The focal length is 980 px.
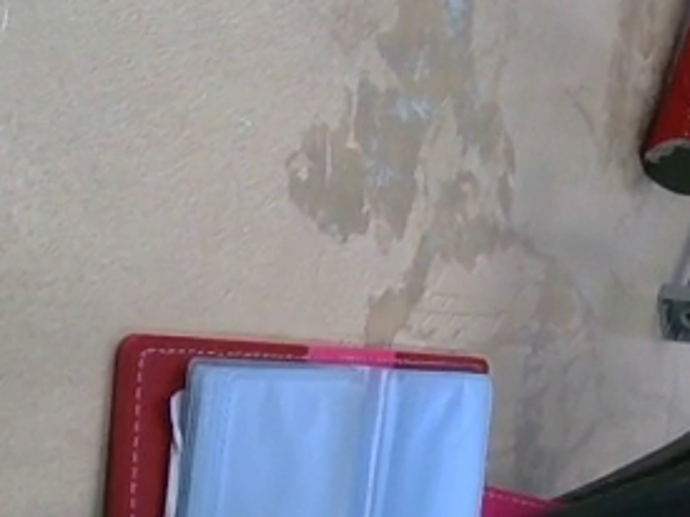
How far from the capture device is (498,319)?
0.328m

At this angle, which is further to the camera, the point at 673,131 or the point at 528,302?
the point at 673,131

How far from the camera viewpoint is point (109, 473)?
17.7 centimetres

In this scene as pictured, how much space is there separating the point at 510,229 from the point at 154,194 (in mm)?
170

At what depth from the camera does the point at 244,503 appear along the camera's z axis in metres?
0.197

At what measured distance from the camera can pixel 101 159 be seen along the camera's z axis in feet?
0.567

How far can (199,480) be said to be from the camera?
18.5 cm

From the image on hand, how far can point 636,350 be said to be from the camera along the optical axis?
0.470 m

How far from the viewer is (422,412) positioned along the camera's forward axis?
0.263 m

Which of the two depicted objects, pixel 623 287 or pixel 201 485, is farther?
pixel 623 287

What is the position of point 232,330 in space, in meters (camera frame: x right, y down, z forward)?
(-0.024, 0.015, 0.207)

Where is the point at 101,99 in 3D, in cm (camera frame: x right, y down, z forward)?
(-4.2, -2.7, 17.2)

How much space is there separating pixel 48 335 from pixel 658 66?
0.357 m

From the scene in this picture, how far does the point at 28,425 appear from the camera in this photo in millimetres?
160

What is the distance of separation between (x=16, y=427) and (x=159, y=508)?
0.036m

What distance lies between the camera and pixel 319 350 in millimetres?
232

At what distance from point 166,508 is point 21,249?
5.8 cm

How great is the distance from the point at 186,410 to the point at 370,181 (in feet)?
0.292

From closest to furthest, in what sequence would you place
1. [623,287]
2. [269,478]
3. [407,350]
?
[269,478]
[407,350]
[623,287]

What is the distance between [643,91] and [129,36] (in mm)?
311

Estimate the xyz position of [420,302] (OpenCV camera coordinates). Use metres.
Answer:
(0.021, 0.013, 0.278)

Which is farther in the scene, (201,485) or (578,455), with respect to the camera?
(578,455)

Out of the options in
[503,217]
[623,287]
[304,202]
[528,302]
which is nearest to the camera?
[304,202]
